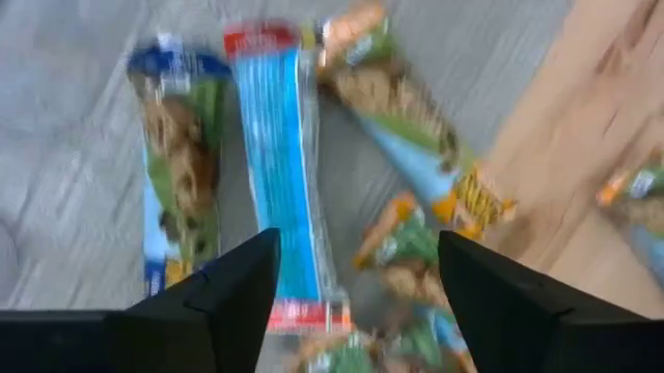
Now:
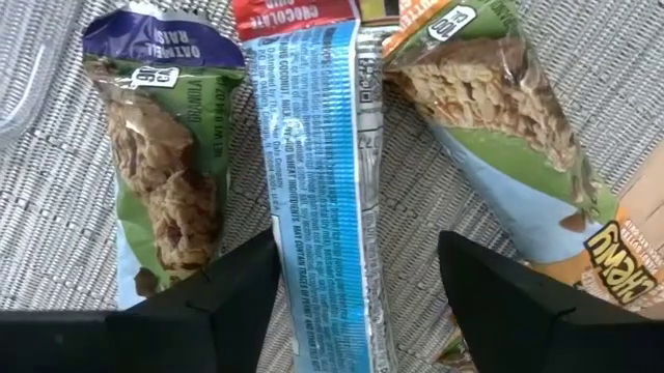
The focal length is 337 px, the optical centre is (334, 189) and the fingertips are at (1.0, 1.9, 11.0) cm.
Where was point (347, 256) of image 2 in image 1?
[297, 192]
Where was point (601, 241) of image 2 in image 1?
[463, 179]
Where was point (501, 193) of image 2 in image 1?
[398, 153]
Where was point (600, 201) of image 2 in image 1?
[462, 156]
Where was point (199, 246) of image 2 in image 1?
[204, 191]
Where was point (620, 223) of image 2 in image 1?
[477, 169]
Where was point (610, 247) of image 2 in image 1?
[468, 184]
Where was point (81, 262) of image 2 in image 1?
[113, 215]
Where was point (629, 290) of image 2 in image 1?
[487, 213]
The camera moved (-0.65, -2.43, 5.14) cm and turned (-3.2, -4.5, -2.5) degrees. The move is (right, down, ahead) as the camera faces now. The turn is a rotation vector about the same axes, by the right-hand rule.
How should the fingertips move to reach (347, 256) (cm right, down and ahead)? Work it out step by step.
Match in image 1: (297, 192)
Lens distortion: small
Corrected for the turn = (297, 192) rotated by (3.2, 4.5, 2.5) degrees = (324, 172)
Shift in y = 172 - 256 = -84 px
Pixels from centre = 172 - 189 = -17 px
Depth = (focal length × move down - pixels from centre × move ahead) / shift = (337 × (-2.43) - (-17) × 5.14) / (-84) = (-818.91 - (-87.38)) / (-84) = -731.53 / (-84) = 8.7 cm
Right of the camera = (x - centre x) × depth / focal length = (347 - 334) × 8.7 / 337 = 0.3 cm
Down from the camera = (y - centre y) × depth / focal length = (256 - 189) × 8.7 / 337 = 1.7 cm
Offset = (right, down, depth) - fingertips = (0.3, 1.7, 8.7) - (1.0, 1.9, 11.0) = (-0.7, -0.2, -2.3) cm
Between the fingers? yes
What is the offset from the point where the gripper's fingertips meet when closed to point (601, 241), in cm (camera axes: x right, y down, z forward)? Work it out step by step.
Match in image 1: (463, 179)
Lens distortion: small
Corrected for the turn = (463, 179) rotated by (3.2, 4.5, 2.5) degrees = (496, 166)
Shift in x = 496 - 601 = -105 px
Pixels from centre = 496 - 334 = 162 px
Depth = (focal length × move right - pixels from centre × move ahead) / shift = (337 × (-0.65) - 162 × 5.14) / (-105) = (-219.05 - 832.68) / (-105) = -1051.73 / (-105) = 10.0 cm
Right of the camera = (x - centre x) × depth / focal length = (601 - 334) × 10.0 / 337 = 7.9 cm
Down from the camera = (y - centre y) × depth / focal length = (241 - 189) × 10.0 / 337 = 1.5 cm
Offset = (right, down, depth) - fingertips = (7.9, 1.5, 10.0) - (1.0, 1.9, 11.0) = (6.9, -0.4, -1.0) cm
Between the fingers? no
